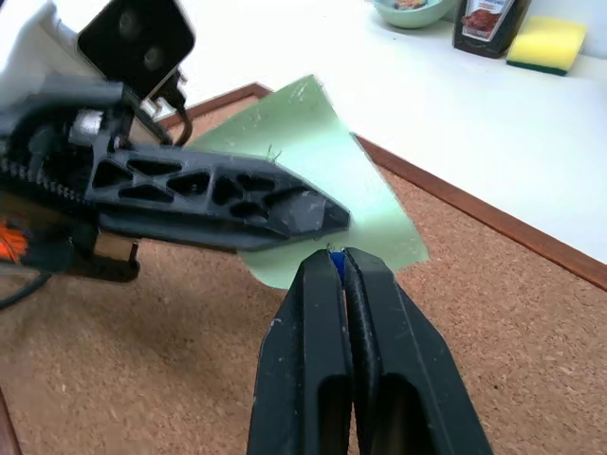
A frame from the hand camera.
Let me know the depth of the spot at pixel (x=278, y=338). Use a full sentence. Looking through the camera, the spot at pixel (x=278, y=338) is about 6.6 cm away.
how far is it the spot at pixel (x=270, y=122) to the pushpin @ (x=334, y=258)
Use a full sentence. The 3D distance between the spot at pixel (x=270, y=122) and the pushpin @ (x=334, y=258) comes to 6.7 cm.
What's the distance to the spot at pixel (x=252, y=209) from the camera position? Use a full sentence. In camera coordinates, the spot at pixel (x=252, y=209) has a depth of 10.6 cm.
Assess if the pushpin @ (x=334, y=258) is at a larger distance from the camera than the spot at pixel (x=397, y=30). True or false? false
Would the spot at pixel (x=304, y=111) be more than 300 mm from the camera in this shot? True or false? false
